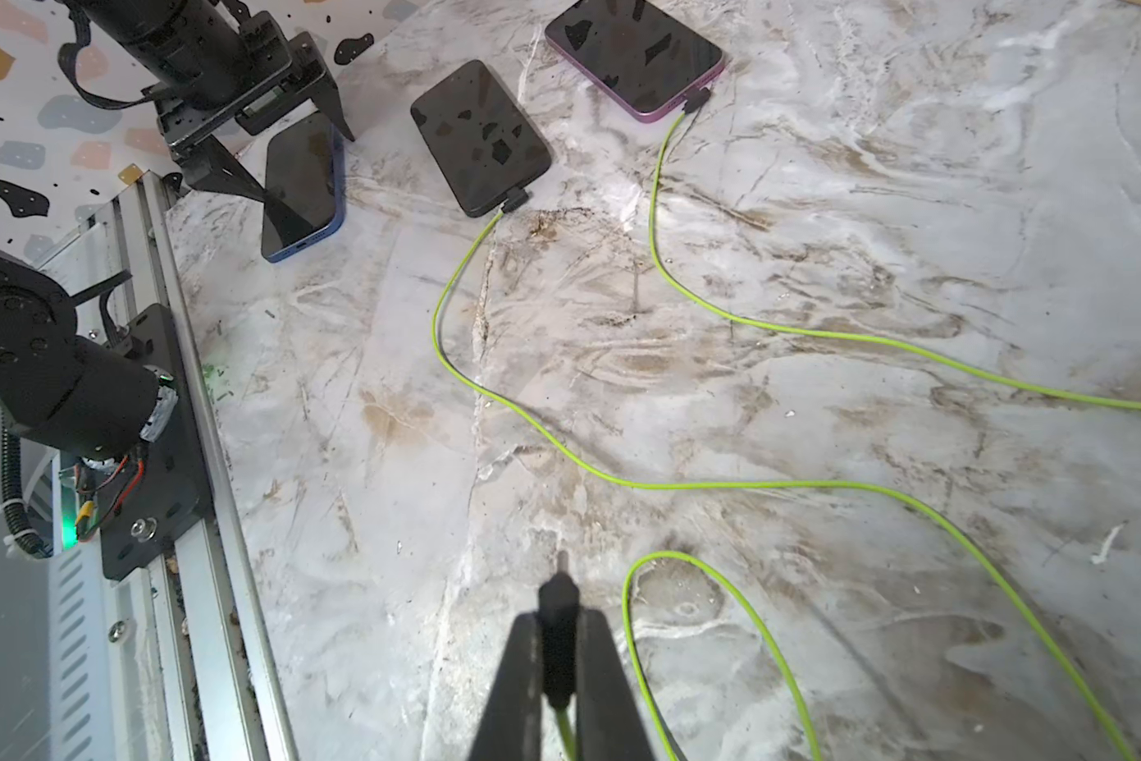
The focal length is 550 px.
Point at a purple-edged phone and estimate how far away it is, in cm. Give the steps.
Pixel: (645, 57)
Endpoints: (601, 87), (664, 12)
Span in pixels = sqrt((664 - 601)^2 + (87 - 12)^2) = 98 px
Real span ≈ 7.3 cm
Depth = focal length * real span / span in pixels = 550 * 7.3 / 98 = 41.0 cm
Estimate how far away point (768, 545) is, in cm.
22.9
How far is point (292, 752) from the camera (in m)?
0.253
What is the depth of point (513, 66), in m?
0.453
